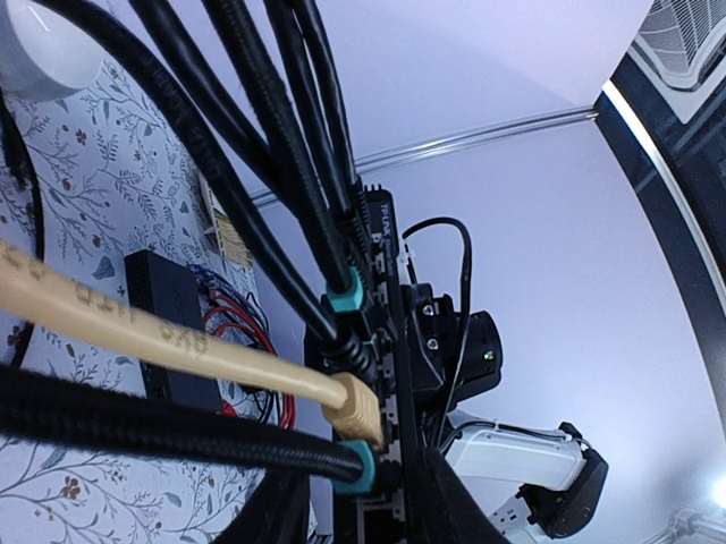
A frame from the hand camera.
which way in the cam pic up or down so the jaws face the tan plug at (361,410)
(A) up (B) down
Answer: A
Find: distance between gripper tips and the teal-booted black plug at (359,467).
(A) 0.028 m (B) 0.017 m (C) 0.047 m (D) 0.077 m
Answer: A
